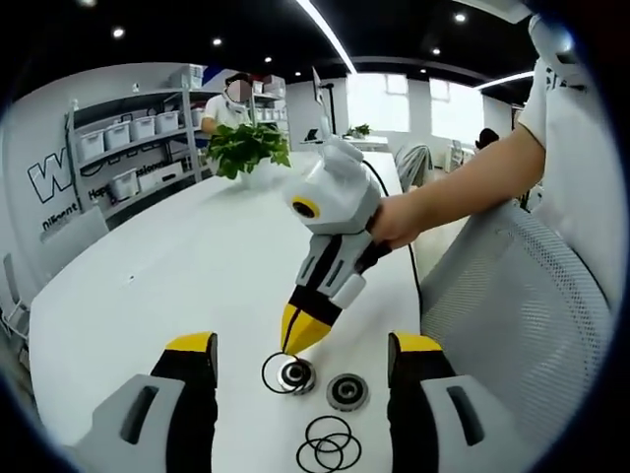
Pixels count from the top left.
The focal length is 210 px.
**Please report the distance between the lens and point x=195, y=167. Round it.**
Roughly 7 ft

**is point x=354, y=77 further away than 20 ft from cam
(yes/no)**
No

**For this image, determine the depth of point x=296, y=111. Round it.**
Roughly 15 ft

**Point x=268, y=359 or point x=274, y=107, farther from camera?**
Point x=274, y=107

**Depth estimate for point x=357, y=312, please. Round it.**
Roughly 1 ft

